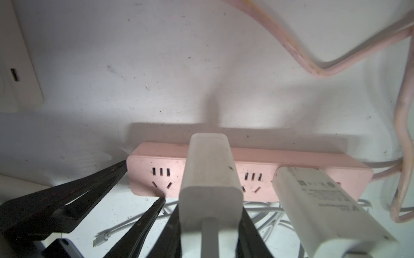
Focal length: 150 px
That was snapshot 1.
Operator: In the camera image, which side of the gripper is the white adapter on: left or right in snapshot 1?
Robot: right
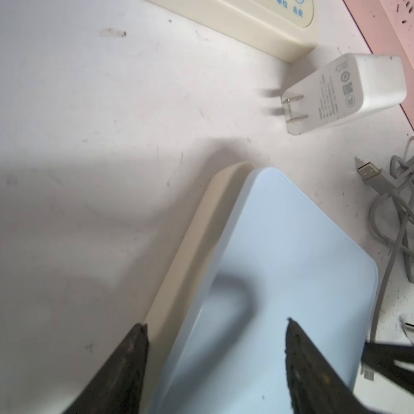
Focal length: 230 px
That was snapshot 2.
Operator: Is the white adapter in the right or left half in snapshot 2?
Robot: right
